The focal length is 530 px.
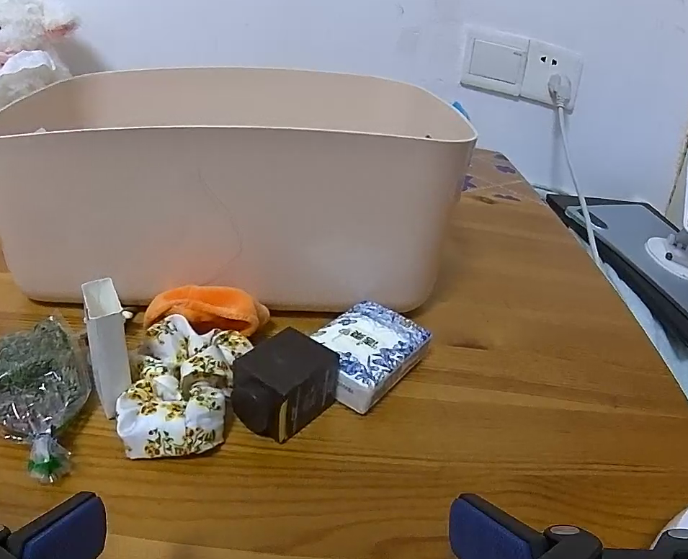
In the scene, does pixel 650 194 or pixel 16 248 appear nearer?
pixel 16 248

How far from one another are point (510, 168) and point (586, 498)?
51.8 cm

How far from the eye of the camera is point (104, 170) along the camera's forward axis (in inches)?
10.02

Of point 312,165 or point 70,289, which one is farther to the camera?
point 70,289

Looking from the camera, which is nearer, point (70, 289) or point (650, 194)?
point (70, 289)

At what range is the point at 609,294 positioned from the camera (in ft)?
1.351

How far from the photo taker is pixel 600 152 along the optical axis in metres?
0.740

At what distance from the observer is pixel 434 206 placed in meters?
0.290

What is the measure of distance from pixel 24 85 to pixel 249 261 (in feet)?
1.517

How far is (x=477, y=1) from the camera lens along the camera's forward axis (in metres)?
0.634

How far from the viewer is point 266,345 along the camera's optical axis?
24.8 cm

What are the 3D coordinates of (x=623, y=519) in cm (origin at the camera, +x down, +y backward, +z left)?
(10.8, -21.7, -14.0)

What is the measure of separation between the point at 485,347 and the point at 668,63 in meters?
0.654

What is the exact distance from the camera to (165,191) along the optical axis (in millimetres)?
265

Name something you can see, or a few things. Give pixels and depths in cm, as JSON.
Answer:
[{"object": "orange cloth", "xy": [210, 307], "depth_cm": 27.4}, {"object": "blue-and-white tissue pack", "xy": [372, 351], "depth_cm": 26.8}, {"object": "dark brown box", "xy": [285, 390], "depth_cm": 22.2}, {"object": "large beige tub", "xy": [217, 192], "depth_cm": 26.8}, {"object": "floral scrunchie", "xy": [177, 397], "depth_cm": 23.0}, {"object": "wooden bench", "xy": [541, 372], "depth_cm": 30.9}]

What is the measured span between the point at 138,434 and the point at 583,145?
0.741 meters

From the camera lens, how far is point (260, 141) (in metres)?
0.254

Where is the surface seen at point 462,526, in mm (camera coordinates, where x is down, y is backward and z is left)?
(59, -120, -30)
